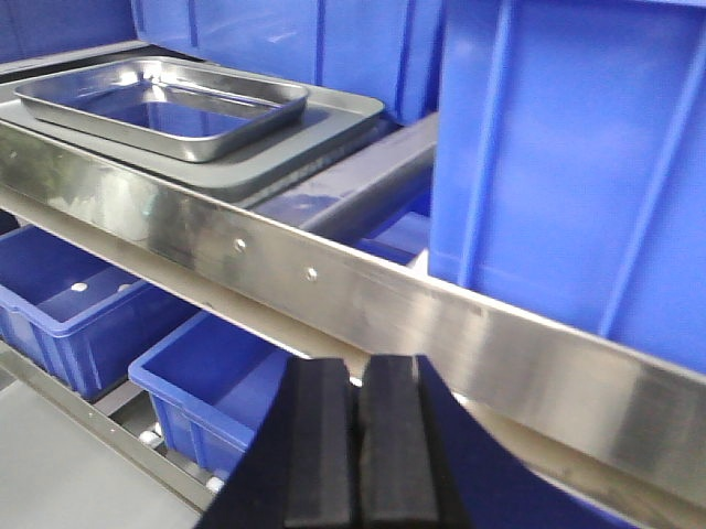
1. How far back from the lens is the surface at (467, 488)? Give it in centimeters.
7.1 cm
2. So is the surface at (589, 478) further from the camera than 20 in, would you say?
No
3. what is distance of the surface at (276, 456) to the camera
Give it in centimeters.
8.2 cm
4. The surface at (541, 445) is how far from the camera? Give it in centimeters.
29.1 cm
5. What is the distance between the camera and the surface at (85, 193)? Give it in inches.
18.0 in
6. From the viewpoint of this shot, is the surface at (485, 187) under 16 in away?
Yes
